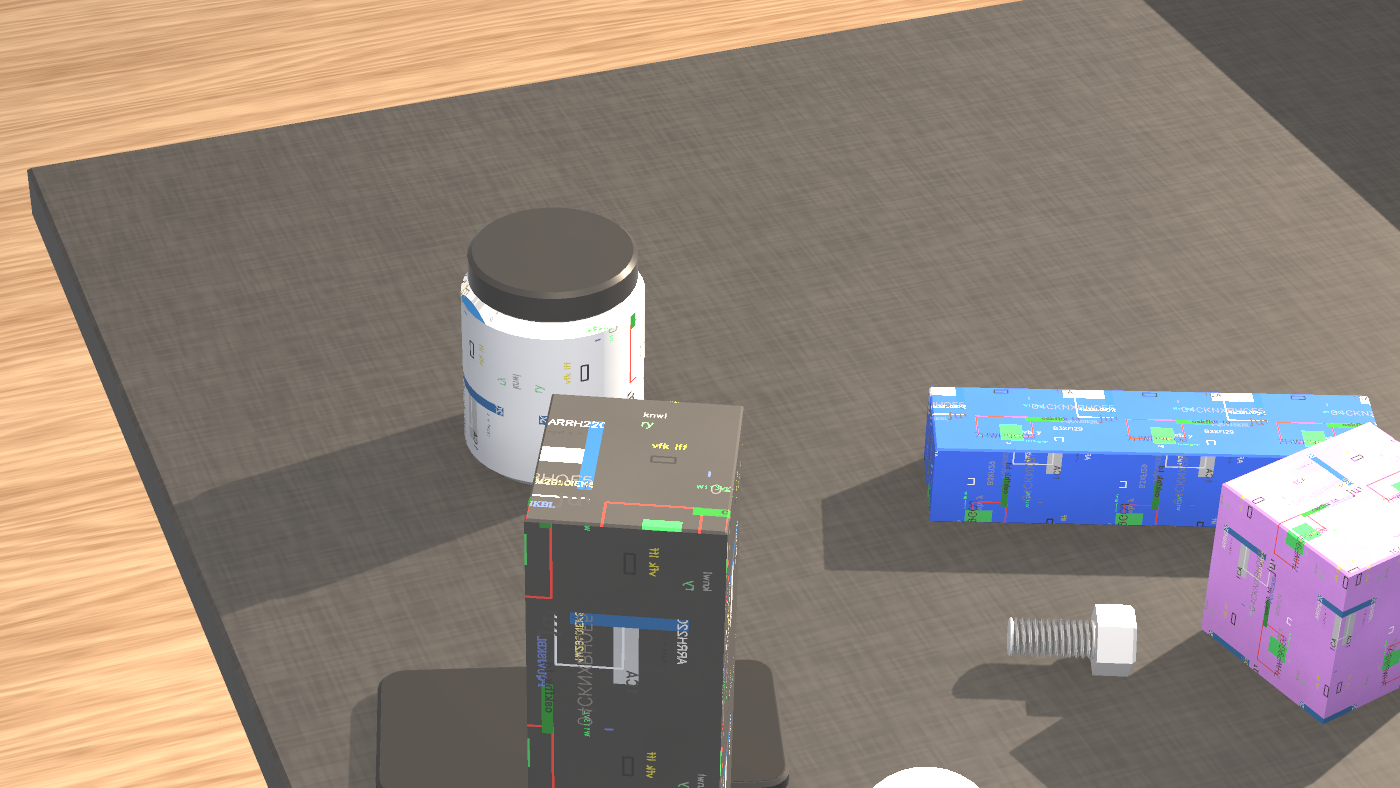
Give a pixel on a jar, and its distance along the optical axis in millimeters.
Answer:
(546, 327), 1257 millimeters

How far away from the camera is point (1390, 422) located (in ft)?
4.459

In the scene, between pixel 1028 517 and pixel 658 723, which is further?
pixel 1028 517

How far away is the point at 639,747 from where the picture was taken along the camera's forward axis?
3.317 feet

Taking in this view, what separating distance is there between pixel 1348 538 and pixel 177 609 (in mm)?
1250

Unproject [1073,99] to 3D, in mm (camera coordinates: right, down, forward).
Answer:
(198, -156, 1602)

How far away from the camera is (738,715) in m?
1.171

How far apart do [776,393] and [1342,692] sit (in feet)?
1.012

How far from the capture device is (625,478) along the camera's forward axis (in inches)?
38.62

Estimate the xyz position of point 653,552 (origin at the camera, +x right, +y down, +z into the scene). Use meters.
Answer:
(-0.015, 0.050, 0.965)

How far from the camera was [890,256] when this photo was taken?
1468 millimetres

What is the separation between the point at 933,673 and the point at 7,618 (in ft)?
3.872

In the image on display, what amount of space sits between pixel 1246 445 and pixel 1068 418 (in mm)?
75

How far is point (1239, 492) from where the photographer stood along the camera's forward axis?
3.892ft

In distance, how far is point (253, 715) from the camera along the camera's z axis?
118.4 cm

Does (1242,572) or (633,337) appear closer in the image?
(1242,572)

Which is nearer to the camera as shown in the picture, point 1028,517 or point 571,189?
point 1028,517

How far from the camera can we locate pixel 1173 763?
3.823ft
